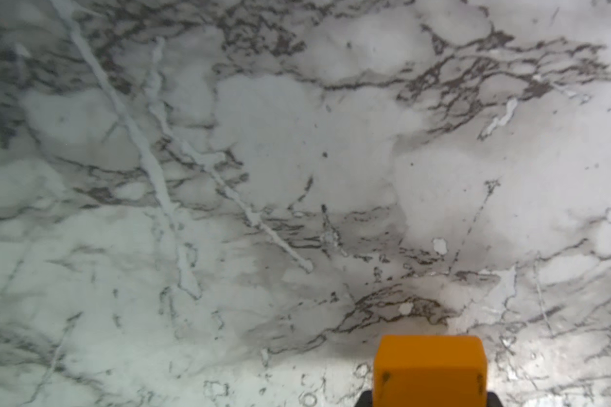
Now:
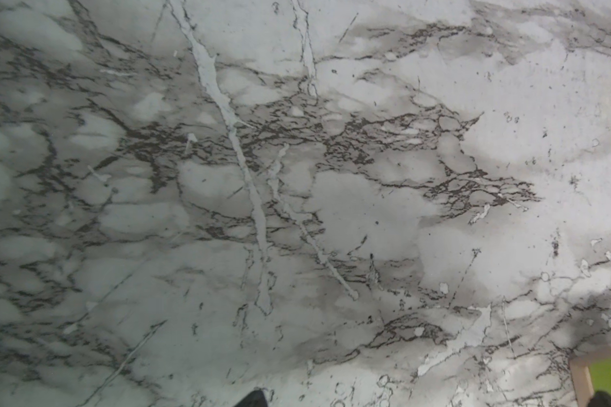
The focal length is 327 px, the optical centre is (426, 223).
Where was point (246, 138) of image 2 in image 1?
[98, 38]
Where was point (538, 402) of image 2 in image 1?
[585, 391]
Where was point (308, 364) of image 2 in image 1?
[262, 355]
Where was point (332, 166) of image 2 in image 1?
[239, 66]
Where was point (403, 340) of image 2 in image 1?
[383, 321]
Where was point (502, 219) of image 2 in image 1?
[540, 124]
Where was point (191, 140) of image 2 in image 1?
[22, 54]
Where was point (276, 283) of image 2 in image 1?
[199, 257]
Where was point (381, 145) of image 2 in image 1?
[314, 12]
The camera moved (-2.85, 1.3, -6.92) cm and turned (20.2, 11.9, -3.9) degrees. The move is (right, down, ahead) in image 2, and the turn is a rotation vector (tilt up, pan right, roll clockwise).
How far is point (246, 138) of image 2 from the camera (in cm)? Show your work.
Match in image 1: (98, 38)
Lens distortion: small, but non-square pixels can throw off triangulation
Depth by eye ≈ 15.9 cm
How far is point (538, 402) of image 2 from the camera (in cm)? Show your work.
Match in image 1: (585, 391)
Lens distortion: small, but non-square pixels can throw off triangulation
Depth by eye ≈ 17.0 cm
